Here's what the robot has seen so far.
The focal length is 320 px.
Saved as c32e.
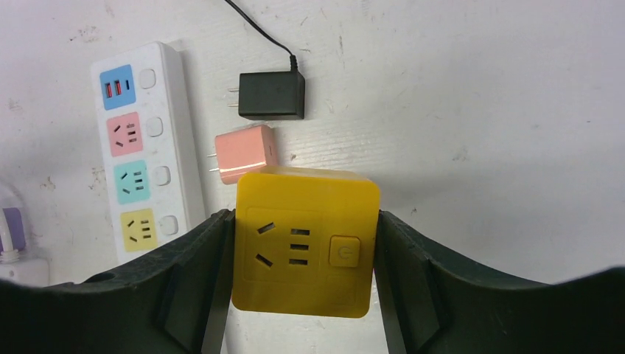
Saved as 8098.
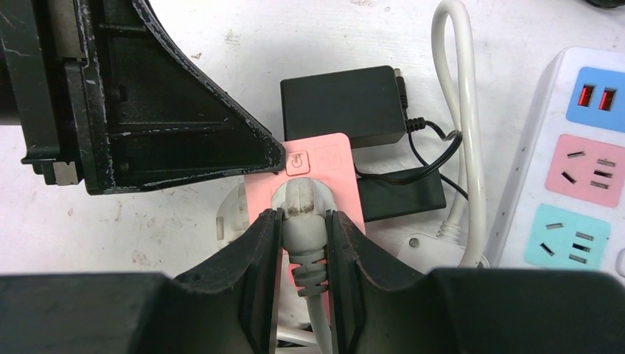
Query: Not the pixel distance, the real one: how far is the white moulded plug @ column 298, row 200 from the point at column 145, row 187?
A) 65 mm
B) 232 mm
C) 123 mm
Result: A
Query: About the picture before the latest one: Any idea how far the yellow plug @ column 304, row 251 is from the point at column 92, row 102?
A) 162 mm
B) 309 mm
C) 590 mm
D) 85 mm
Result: B
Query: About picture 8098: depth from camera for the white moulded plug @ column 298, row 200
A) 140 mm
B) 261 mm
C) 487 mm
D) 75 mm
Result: A
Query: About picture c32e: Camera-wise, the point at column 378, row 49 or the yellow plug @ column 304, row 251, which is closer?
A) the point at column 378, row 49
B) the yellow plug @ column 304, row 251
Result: B
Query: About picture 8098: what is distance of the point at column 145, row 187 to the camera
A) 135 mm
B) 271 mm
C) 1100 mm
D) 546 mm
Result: A
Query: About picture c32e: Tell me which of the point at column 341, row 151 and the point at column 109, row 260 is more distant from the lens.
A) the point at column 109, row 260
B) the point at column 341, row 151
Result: A
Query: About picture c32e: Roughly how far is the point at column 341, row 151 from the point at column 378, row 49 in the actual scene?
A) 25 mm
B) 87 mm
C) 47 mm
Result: B
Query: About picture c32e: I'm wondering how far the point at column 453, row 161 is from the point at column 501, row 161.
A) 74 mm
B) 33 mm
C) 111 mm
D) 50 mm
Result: B
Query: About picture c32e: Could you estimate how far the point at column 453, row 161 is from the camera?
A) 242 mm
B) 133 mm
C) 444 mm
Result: A
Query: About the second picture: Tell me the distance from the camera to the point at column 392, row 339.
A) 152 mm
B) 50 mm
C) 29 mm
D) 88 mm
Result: B
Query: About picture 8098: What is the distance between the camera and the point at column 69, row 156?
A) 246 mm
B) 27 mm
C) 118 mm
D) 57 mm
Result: C
